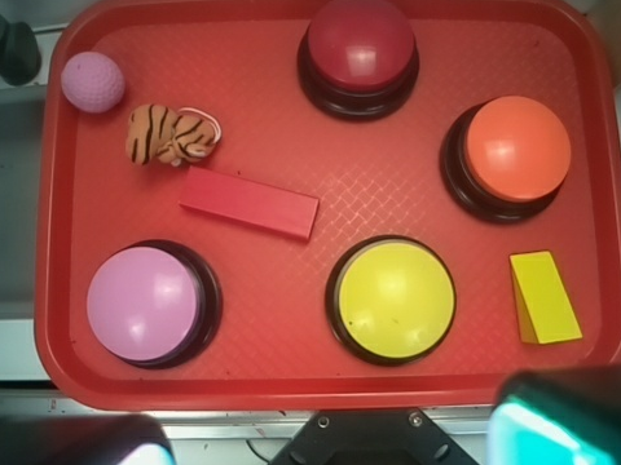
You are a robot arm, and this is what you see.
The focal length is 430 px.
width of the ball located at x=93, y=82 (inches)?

Approximately 1.6 in.

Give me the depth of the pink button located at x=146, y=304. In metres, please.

Its depth is about 0.257 m.

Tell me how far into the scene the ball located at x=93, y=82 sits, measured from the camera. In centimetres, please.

Approximately 26.6 cm.

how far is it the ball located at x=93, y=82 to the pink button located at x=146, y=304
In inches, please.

Roughly 5.9 in.

